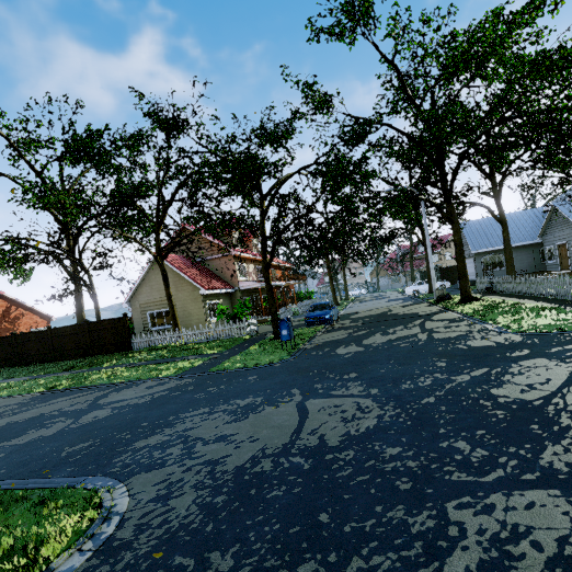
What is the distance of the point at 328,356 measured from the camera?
11.4 meters

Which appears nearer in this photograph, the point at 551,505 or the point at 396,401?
the point at 551,505

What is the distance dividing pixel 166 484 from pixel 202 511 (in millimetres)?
990

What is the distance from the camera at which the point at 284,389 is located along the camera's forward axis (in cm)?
822

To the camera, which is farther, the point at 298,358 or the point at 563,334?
the point at 298,358

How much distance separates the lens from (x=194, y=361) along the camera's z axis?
14.7 m

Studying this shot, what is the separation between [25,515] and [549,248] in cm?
3692

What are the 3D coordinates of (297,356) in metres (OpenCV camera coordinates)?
(0.42, 2.57, 12.37)

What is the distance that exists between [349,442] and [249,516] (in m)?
1.86

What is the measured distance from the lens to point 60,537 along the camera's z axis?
11.7 feet

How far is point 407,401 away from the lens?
6071 millimetres

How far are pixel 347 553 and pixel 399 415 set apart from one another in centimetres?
303

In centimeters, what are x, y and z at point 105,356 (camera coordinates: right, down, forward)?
(-1096, 439, 2129)

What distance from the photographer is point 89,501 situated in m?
4.29

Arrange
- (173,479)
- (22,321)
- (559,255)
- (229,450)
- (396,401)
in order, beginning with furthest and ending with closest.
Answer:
1. (22,321)
2. (559,255)
3. (396,401)
4. (229,450)
5. (173,479)

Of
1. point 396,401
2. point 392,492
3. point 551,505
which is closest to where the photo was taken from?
point 551,505

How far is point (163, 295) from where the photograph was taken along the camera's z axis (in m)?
26.1

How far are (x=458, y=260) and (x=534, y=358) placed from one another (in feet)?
48.1

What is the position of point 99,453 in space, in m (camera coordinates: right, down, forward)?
(-3.27, 2.95, 6.02)

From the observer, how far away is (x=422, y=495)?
11.0 feet

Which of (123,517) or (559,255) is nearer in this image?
(123,517)

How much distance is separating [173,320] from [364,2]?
19.0m

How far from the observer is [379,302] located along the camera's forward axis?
116 feet
